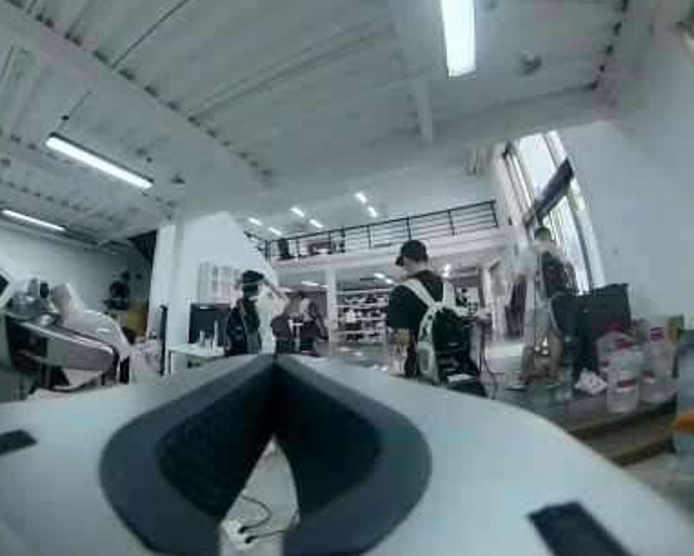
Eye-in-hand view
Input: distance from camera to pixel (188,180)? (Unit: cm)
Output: 296.0 centimeters
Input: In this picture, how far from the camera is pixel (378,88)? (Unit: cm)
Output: 174.4 centimeters
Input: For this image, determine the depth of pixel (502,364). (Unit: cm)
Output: 403.2 centimeters
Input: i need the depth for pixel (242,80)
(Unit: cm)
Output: 159.7 centimeters
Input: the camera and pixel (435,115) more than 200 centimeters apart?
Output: yes
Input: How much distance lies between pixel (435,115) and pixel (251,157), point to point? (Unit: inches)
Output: 78.8 inches
